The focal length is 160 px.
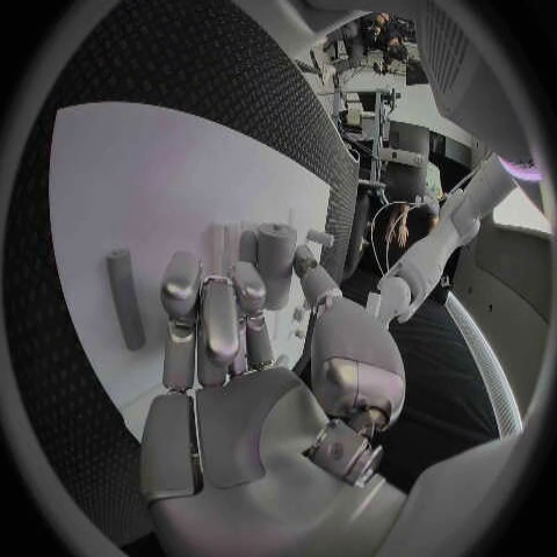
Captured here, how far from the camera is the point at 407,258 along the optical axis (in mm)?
328

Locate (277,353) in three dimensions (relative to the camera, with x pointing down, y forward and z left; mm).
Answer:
(118, 289, -7)

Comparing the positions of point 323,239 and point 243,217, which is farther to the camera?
point 323,239

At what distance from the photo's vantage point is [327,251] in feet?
1.316

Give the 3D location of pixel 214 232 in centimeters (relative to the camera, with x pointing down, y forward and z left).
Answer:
(-3.0, 12.2, 5.0)

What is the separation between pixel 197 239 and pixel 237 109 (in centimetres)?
9.9

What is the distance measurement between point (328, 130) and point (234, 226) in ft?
0.915

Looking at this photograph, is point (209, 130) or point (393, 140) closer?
point (209, 130)

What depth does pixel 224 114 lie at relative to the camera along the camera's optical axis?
0.321ft

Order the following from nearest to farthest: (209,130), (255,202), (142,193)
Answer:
1. (142,193)
2. (209,130)
3. (255,202)

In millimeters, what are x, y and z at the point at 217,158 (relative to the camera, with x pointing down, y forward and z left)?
(-76, 106, 45)

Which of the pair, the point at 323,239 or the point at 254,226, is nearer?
the point at 254,226

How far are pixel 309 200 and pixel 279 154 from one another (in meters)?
0.097

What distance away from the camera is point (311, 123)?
20.0 cm

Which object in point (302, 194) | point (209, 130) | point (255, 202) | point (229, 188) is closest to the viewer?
point (209, 130)

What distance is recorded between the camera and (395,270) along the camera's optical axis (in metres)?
0.349

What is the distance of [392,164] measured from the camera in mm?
869

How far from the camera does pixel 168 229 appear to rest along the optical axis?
91 millimetres

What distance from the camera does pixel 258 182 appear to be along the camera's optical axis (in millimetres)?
146

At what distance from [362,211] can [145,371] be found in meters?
1.565

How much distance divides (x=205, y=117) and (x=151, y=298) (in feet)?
0.376

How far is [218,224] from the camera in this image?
0.124 meters

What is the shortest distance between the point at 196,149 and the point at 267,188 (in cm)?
8.4
